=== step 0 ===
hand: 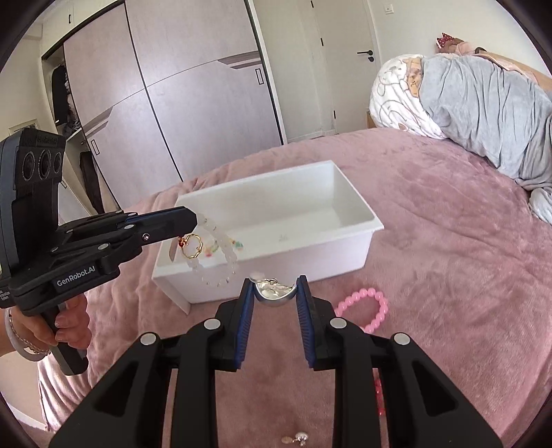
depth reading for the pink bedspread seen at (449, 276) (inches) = 9
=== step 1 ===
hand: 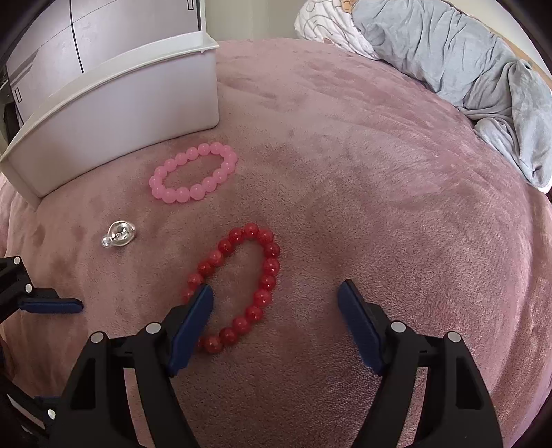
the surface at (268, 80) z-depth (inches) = 11
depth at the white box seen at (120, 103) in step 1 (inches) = 5
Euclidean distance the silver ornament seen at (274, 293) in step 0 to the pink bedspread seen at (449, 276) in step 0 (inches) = 12
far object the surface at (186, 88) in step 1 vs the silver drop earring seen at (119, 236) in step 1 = surface at (186, 88) in step 1
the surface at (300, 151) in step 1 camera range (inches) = 7
